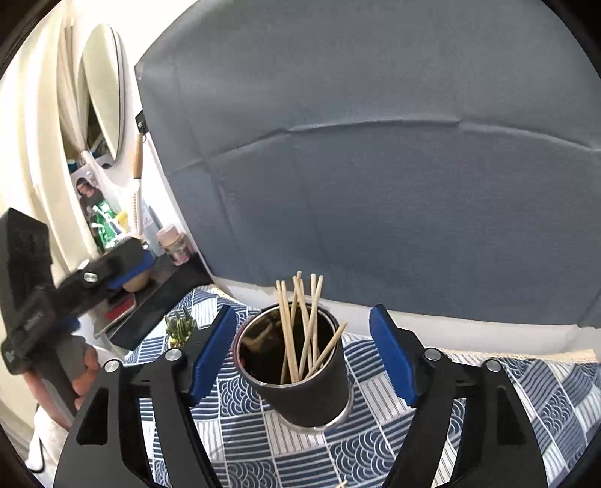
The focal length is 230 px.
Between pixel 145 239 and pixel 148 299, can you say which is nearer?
pixel 148 299

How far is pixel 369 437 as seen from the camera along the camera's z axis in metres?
0.219

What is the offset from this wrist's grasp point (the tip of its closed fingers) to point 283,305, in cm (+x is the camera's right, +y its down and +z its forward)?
(-1.9, 2.2, 11.5)

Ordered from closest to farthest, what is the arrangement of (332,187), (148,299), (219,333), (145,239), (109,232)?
(219,333) → (332,187) → (148,299) → (145,239) → (109,232)

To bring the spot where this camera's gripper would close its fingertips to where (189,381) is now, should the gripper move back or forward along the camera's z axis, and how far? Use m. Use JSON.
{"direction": "back", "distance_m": 0.064}

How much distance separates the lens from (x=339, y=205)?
308mm

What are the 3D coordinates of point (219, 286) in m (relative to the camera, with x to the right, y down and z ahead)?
(-0.235, 0.107, 0.646)

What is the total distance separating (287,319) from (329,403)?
107 mm

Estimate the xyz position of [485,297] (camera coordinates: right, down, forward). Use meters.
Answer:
(0.287, 0.074, 0.266)

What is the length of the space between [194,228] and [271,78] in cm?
41.2

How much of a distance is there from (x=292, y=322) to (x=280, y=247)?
19.5 centimetres

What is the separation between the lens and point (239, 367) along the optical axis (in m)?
0.191

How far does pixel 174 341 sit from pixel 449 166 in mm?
482

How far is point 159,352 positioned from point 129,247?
43.5 cm

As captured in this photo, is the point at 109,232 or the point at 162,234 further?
the point at 109,232

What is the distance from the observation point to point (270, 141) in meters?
0.297

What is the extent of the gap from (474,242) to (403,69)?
0.735 feet

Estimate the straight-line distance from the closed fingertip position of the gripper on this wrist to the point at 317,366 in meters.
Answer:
0.106

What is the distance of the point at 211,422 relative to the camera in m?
0.271

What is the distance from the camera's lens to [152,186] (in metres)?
0.540

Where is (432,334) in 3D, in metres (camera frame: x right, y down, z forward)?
(0.231, 0.145, 0.332)

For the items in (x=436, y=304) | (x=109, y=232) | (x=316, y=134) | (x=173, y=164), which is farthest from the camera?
(x=109, y=232)

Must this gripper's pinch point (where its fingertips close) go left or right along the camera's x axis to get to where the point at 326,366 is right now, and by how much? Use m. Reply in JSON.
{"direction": "right", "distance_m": 0.021}

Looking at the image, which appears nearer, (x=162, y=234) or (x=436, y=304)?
(x=436, y=304)

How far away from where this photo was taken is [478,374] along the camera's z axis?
0.186ft

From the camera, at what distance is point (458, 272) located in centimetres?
27.1

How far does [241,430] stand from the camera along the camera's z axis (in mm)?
258
